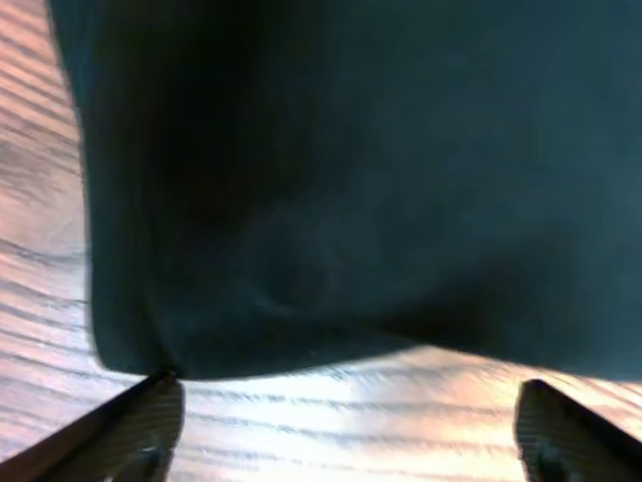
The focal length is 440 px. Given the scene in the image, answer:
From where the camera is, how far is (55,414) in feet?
0.392

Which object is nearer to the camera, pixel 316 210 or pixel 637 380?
pixel 316 210

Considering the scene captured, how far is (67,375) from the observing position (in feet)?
0.376

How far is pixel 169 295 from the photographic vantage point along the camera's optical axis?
103 mm

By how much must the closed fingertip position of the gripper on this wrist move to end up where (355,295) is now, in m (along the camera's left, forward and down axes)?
(-0.002, 0.010, -0.021)

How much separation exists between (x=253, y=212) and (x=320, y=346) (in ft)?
0.126

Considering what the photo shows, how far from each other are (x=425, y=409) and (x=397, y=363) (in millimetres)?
19

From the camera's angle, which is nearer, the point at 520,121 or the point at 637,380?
the point at 520,121

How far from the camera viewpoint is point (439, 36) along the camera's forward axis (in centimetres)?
8.5

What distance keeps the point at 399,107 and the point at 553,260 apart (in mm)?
55

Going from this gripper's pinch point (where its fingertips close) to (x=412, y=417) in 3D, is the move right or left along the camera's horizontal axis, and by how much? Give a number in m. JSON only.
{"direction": "right", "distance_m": 0.021}

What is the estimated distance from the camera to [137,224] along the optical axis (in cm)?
9.7

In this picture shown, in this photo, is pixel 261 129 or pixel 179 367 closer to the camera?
pixel 261 129

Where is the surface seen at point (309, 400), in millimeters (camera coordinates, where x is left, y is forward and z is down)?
(3, 120, 44)

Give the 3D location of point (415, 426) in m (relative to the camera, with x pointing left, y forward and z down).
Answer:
(-0.028, 0.125, 0.054)

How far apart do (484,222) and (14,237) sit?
0.107 meters

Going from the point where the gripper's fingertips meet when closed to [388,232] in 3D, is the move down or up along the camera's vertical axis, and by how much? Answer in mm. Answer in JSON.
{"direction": "up", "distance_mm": 36}

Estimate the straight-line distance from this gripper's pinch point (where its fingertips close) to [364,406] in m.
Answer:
0.030

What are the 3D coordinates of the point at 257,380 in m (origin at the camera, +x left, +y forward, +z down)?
(0.017, 0.117, 0.037)

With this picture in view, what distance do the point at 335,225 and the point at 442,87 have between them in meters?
0.037

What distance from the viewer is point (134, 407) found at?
0.254ft

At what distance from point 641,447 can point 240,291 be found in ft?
0.265

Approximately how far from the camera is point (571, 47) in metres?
0.086

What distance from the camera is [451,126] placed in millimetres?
92

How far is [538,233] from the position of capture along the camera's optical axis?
102 mm
